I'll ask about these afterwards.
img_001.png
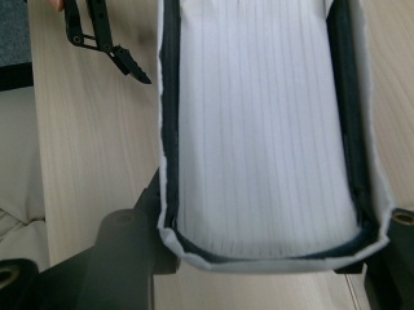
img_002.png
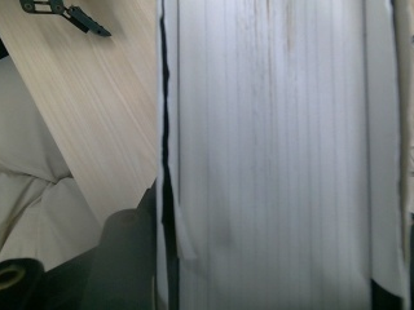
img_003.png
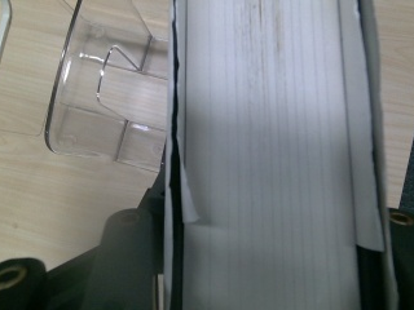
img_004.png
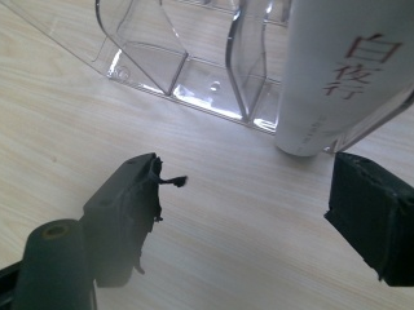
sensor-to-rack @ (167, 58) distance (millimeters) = 280
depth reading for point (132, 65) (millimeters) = 290
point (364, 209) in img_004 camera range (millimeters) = 79
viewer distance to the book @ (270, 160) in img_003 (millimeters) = 69
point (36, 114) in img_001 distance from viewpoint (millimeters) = 290
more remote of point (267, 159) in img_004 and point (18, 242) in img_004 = point (18, 242) in img_004
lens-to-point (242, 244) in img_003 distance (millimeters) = 68
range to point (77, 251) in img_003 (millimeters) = 312
